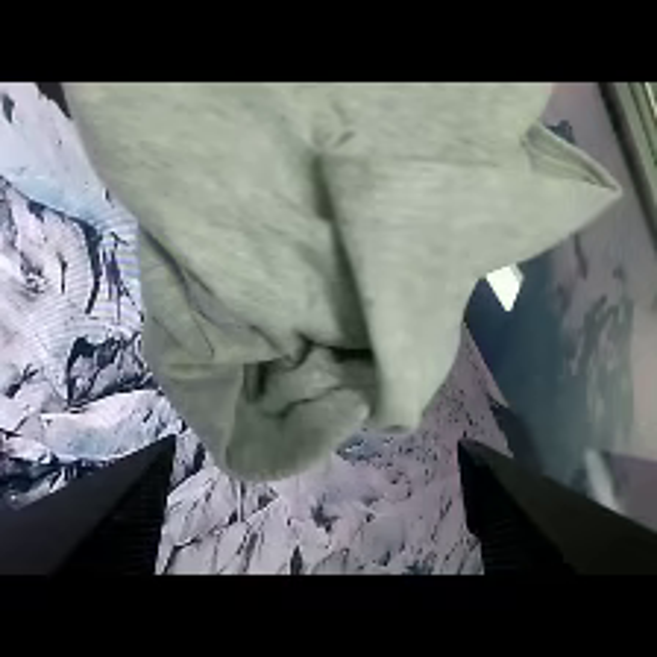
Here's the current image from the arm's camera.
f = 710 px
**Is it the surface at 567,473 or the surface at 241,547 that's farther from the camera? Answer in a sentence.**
That would be the surface at 567,473.

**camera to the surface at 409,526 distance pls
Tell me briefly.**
About 41.9 cm.

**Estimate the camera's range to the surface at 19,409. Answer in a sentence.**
It's about 25.1 cm away.

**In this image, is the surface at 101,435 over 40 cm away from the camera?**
No.

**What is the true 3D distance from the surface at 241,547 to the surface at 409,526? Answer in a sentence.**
I get 13.0 cm.

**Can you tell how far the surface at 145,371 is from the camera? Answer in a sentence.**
The camera is 28.2 cm from the surface at 145,371.

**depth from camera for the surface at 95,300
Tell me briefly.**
26.7 cm.

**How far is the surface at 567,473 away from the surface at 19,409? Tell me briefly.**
Straight line: 44.9 cm.

